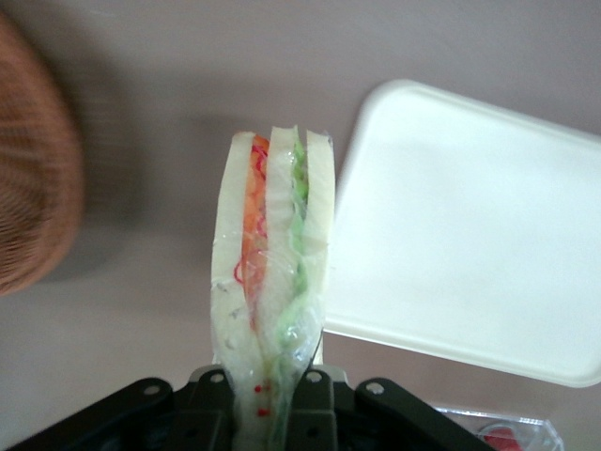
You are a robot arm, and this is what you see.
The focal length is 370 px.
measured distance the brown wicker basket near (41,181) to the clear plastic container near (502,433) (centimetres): 60.9
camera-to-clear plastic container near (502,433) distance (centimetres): 48.4
